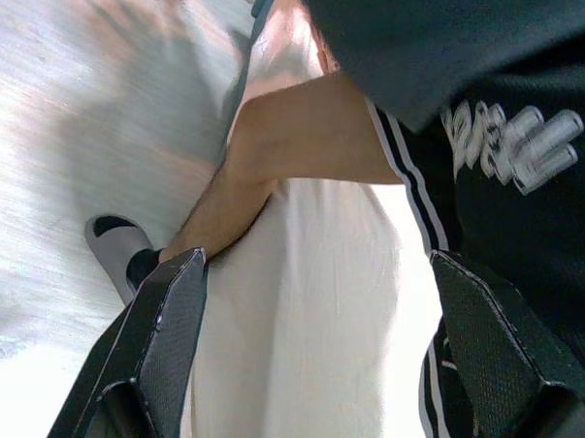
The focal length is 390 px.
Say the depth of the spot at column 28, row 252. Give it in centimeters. 59.6 cm
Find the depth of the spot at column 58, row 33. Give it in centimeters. 76.0 cm
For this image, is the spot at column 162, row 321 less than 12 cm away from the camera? yes
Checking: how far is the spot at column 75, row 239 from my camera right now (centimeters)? 63.4 cm
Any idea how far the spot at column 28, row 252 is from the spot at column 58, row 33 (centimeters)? 45.3 cm
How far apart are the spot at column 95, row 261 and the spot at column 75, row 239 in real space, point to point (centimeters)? 4.7 cm
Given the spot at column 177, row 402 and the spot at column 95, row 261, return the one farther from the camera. the spot at column 95, row 261
